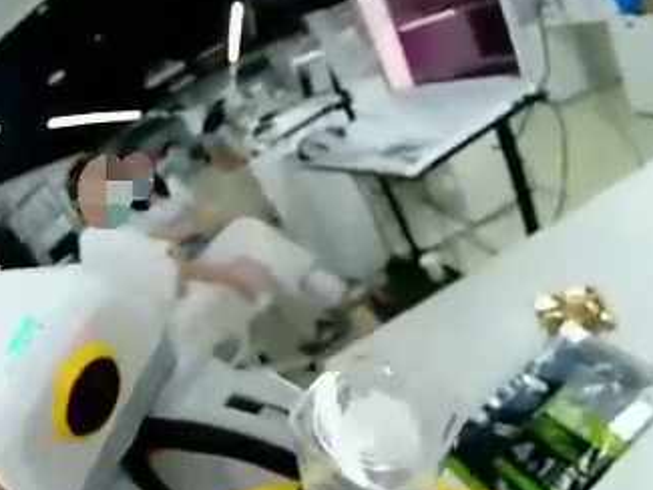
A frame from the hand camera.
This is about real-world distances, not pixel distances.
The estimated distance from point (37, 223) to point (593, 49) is 5.42 m.
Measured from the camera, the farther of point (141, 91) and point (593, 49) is point (141, 91).
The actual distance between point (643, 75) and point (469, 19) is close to 2.42 m.
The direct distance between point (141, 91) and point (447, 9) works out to 4.09 m.
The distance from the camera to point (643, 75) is 1.98 m.
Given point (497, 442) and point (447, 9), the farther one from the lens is point (447, 9).
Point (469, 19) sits 0.53 m from the camera.
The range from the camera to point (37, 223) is 3.76 m.
